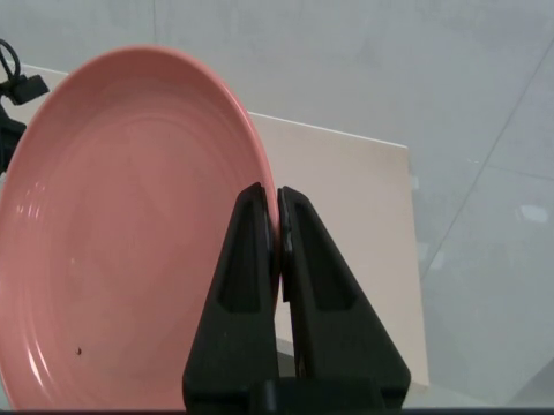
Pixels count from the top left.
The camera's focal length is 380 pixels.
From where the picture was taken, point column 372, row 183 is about 70.5 cm away.
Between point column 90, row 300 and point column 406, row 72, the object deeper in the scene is point column 406, row 72.
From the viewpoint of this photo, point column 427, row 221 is 99.3 cm away.
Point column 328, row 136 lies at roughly 84.6 cm from the camera.
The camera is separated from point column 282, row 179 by 67.3 cm.
